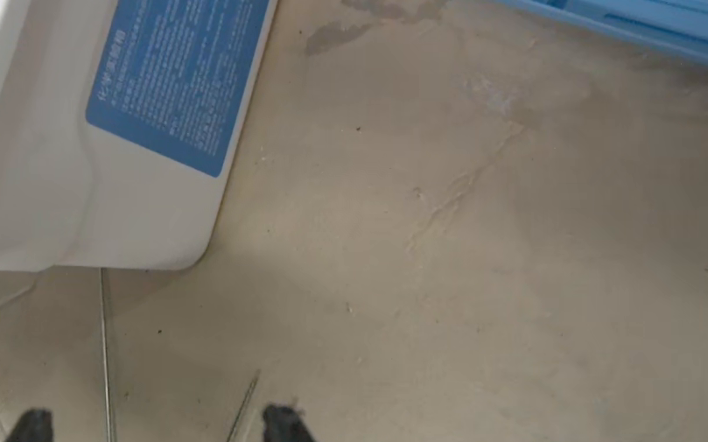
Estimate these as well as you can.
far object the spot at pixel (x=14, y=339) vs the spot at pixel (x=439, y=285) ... the spot at pixel (x=14, y=339)
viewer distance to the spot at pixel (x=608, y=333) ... 245 millimetres
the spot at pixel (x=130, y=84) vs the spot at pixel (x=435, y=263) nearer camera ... the spot at pixel (x=130, y=84)
